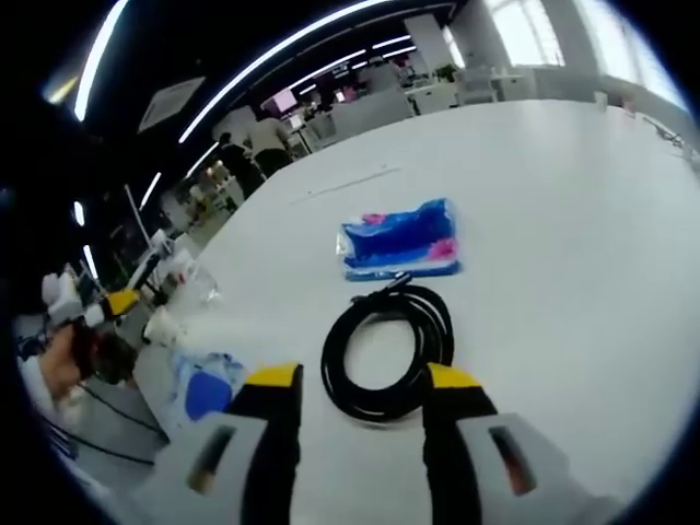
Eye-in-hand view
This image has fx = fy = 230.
**Question:** Tell me which of point (x=334, y=446) and the blue snack packet located at (x=400, y=240) is more distant from the lens.
**Answer:** the blue snack packet located at (x=400, y=240)

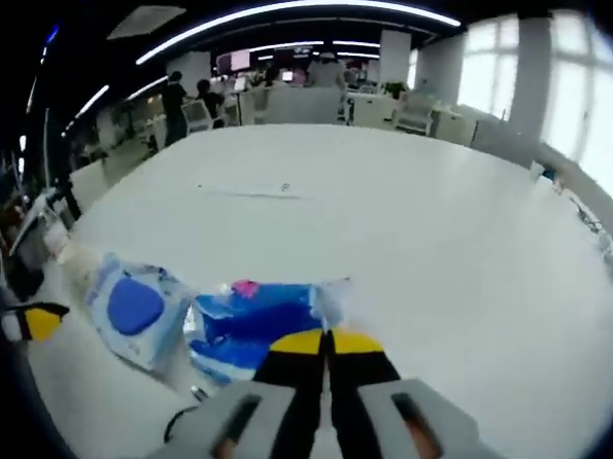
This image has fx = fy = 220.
**Question:** Tell me which of the large white table located at (x=398, y=221) and the blue packet located at (x=259, y=324) is more distant from the lens.
**Answer:** the large white table

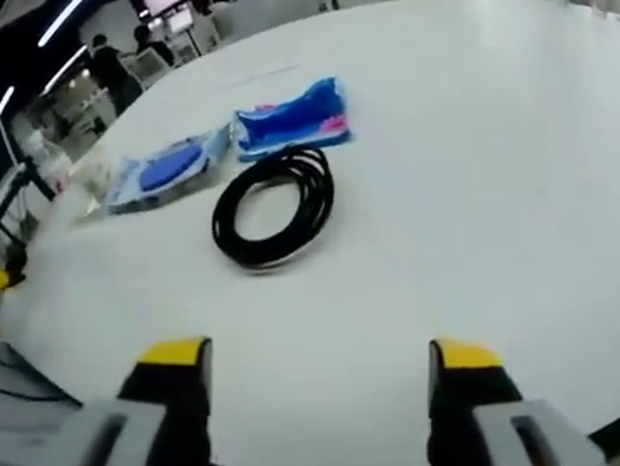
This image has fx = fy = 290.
**Question:** Tell me which of point (x=556, y=227) and the disc packet located at (x=167, y=174) is more distant from the lens.
**Answer:** the disc packet located at (x=167, y=174)

